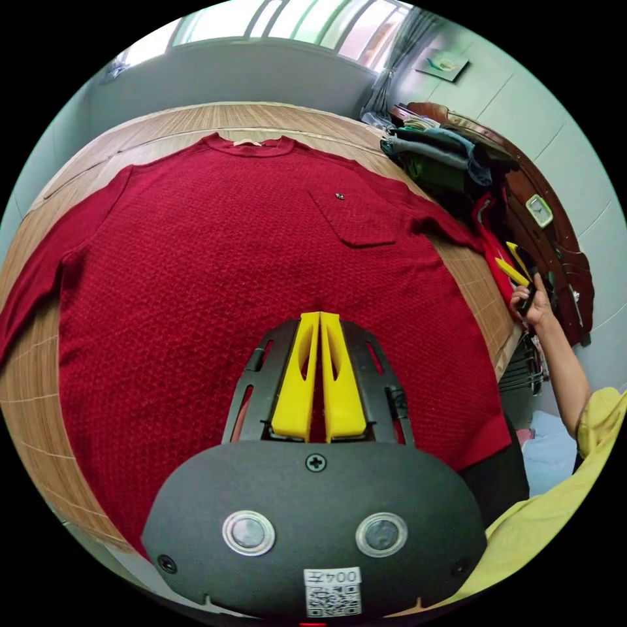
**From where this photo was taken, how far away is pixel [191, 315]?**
About 13.7 centimetres

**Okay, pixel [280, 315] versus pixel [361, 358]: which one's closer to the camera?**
Pixel [361, 358]

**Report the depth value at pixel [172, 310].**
About 13.2 centimetres

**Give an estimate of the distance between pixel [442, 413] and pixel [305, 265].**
About 24.1 centimetres

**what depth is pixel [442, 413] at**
About 18.1 centimetres

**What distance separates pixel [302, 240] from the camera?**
About 20.5 centimetres

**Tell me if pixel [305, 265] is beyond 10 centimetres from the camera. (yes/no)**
Yes

